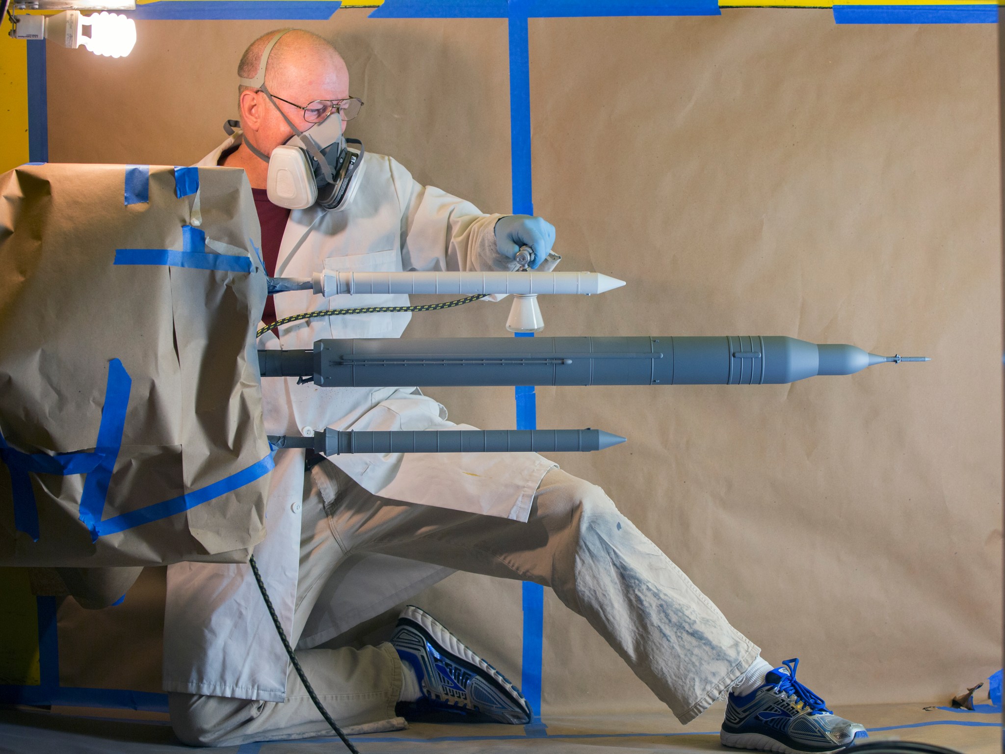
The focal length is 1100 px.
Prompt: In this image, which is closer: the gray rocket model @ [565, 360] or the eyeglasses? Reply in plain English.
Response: The nearer to the camera, of the gray rocket model @ [565, 360] and the eyeglasses, is the gray rocket model.

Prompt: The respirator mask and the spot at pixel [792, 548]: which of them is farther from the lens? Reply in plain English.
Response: Comparing the spot at pixel [792, 548] and the respirator mask, the more distant object is the spot at pixel [792, 548].

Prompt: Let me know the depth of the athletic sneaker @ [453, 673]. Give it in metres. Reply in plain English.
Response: The camera sees the athletic sneaker @ [453, 673] at a depth of 1.96 metres.

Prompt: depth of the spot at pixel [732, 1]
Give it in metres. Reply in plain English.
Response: From the lens, the spot at pixel [732, 1] is about 2.10 metres away.

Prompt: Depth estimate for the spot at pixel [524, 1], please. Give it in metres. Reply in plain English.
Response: The z-distance from the camera to the spot at pixel [524, 1] is 2.10 metres.

